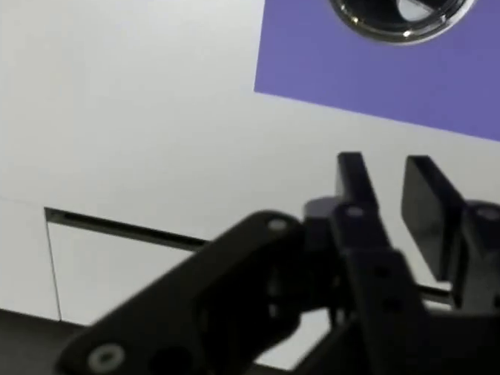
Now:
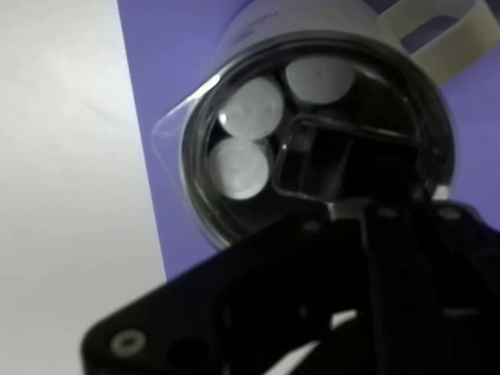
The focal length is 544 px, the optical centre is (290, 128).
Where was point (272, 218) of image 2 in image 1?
[363, 0]
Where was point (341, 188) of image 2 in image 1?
out of view
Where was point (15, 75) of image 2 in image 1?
out of view
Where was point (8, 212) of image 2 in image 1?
out of view
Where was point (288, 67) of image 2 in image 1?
out of view
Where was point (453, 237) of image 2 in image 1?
on the gripper
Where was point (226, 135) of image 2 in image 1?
out of view
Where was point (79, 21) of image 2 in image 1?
out of view
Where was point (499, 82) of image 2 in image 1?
out of view
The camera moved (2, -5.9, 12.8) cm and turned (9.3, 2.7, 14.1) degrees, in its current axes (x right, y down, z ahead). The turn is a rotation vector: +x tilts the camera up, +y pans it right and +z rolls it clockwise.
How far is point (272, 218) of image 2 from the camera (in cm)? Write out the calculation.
In image 1: (363, 0)
Lens distortion: small
With the camera's turn undone = (363, 0) rotated by (-9.3, -2.7, -14.1) degrees = (314, 80)
Disparity in y = 80 - 218 = -138 px
Pixels from centre = 80 - 128 = -48 px
Depth = (focal length · move down - pixels from centre · move ahead) / disparity = (544 · (-5.9) - (-48) · 12.8) / (-138) = (-3209.6 - (-614.4)) / (-138) = -2595.2 / (-138) = 18.8 cm
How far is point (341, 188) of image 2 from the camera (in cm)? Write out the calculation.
In image 1: out of view, so can't triangulate
Depth by eye ≈ 17.8 cm
